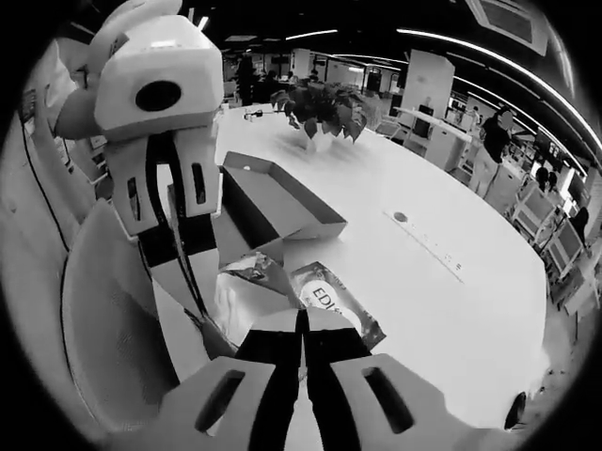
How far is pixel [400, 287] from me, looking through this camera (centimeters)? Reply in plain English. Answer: It's roughly 33.6 cm from the lens.
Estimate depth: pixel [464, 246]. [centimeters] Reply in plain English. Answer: The depth is 41.8 cm.
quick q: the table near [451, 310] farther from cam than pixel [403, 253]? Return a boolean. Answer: false
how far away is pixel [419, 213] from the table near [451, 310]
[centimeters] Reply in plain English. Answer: roughly 30.3 cm
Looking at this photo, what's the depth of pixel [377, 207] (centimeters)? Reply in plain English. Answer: Close to 51.6 cm.
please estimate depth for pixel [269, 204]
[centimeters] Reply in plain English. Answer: About 38.6 cm.
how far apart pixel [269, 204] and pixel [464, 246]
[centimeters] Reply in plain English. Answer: The distance is about 53.2 cm.
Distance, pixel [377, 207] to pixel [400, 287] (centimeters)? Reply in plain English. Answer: That's roughly 24.6 cm.
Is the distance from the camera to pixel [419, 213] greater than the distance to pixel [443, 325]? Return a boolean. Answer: true
